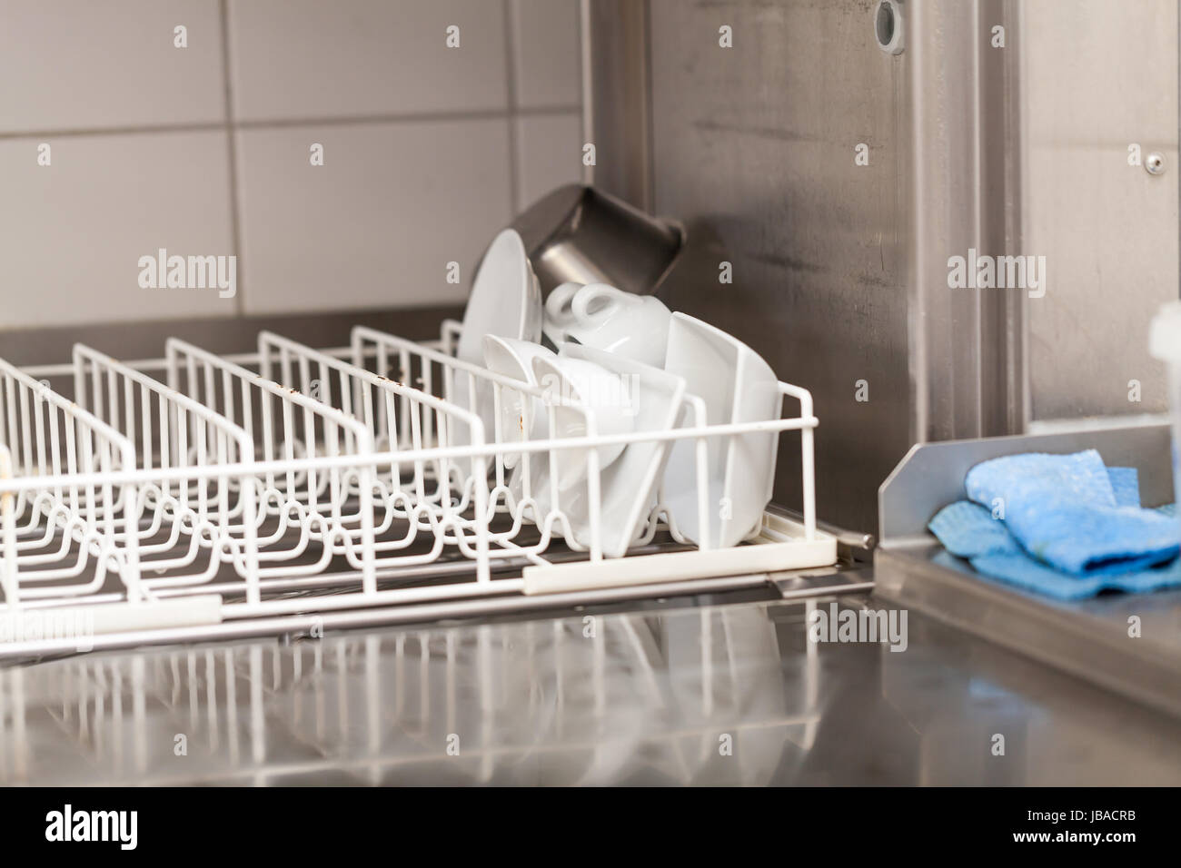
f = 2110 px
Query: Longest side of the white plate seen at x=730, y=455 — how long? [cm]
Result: 14.5 cm
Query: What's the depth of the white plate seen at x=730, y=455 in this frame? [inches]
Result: 53.3 in
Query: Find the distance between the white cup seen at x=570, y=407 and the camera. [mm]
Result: 1329 mm
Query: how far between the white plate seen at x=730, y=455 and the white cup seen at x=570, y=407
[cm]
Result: 11.0 cm
